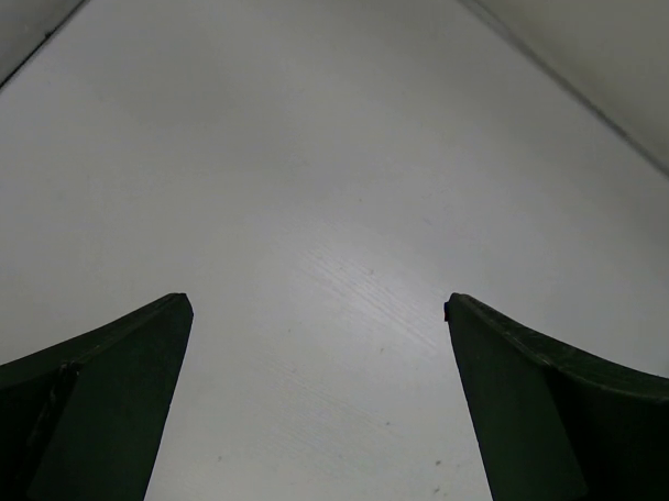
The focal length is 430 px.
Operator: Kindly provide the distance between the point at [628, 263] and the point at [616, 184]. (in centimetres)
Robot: 10.7cm
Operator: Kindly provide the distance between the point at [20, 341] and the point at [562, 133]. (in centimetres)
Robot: 63.0cm
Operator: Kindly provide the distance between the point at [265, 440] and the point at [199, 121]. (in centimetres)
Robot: 30.7cm
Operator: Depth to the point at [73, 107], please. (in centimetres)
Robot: 38.2cm
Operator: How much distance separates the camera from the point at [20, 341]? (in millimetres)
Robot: 345mm
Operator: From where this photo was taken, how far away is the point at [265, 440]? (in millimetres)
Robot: 391mm
